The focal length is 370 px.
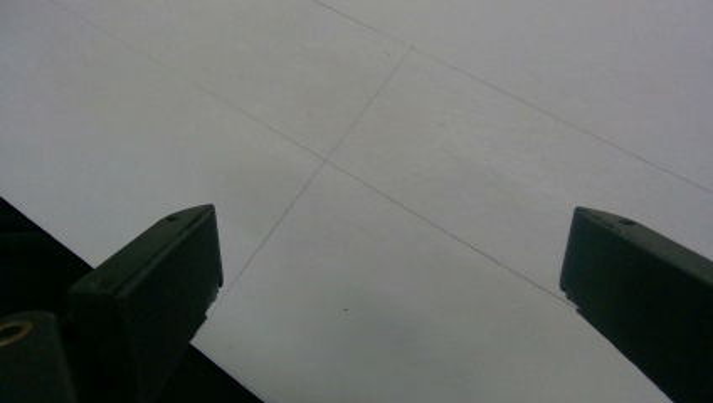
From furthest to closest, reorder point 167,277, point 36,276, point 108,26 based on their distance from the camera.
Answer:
point 108,26 → point 36,276 → point 167,277

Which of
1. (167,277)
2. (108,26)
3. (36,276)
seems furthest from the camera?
(108,26)

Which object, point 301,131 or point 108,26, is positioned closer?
point 301,131

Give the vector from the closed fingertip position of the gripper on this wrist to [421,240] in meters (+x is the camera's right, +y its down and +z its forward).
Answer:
(0.024, 0.013, 0.069)

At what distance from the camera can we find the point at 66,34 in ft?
0.756

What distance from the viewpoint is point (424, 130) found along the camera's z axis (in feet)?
0.670

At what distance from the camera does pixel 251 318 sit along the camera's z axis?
0.169 meters

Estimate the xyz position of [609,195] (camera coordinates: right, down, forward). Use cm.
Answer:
(13.3, -0.3, 19.0)

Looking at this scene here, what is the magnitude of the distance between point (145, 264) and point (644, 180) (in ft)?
0.757

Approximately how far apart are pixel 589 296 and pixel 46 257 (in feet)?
0.751

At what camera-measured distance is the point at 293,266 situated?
0.178 m

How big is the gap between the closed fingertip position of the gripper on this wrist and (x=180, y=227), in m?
0.057

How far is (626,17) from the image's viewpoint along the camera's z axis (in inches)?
9.15

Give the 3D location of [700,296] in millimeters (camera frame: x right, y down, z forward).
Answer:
(59, 16, 63)

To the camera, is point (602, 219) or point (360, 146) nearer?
point (602, 219)

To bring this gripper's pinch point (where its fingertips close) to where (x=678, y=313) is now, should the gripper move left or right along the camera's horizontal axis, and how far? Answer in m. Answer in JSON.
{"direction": "right", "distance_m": 0.050}

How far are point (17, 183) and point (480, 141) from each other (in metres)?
0.250

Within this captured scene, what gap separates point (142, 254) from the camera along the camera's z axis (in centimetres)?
6.8

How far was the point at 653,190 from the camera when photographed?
0.190 metres

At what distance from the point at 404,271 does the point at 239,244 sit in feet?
0.270

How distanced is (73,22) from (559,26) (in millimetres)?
311

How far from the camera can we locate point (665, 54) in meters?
0.222

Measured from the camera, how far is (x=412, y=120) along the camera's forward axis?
0.207 meters

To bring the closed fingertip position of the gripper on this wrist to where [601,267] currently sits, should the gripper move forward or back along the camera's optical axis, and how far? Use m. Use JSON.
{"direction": "back", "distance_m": 0.029}

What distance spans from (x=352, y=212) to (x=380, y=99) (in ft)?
0.232

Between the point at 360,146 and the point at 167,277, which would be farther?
the point at 360,146

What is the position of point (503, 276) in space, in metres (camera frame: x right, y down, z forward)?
(0.071, 0.036, 0.175)
